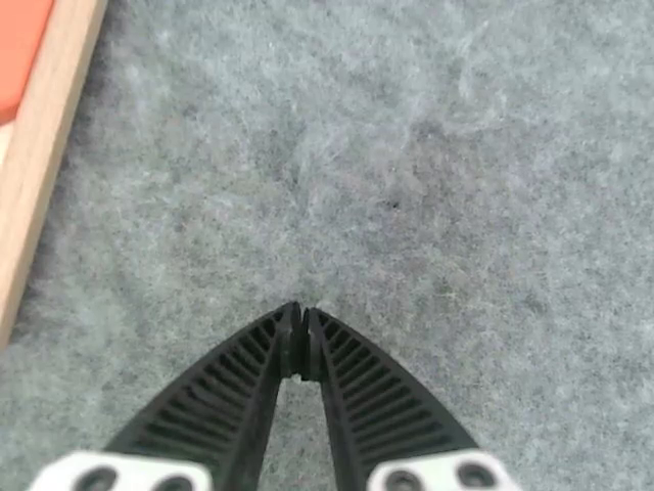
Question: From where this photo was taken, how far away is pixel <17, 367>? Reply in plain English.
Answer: The range from the camera to pixel <17, 367> is 12.1 centimeters.

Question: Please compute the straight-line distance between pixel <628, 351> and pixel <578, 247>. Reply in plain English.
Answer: Pixel <628, 351> and pixel <578, 247> are 4.4 centimeters apart.

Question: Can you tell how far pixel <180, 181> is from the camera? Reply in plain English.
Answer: Pixel <180, 181> has a depth from the camera of 13.7 centimeters.

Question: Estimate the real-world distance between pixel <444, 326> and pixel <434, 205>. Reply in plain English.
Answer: Pixel <434, 205> lies at a distance from pixel <444, 326> of about 4.2 centimeters.

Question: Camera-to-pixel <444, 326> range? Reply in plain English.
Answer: Along the camera's viewing axis, pixel <444, 326> is 15.5 centimeters out.

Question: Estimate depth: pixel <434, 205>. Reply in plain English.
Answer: The camera is separated from pixel <434, 205> by 15.9 centimeters.

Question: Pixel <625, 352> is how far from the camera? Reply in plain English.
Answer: In camera coordinates, pixel <625, 352> has a depth of 17.4 centimeters.

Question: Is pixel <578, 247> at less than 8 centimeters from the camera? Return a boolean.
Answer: false

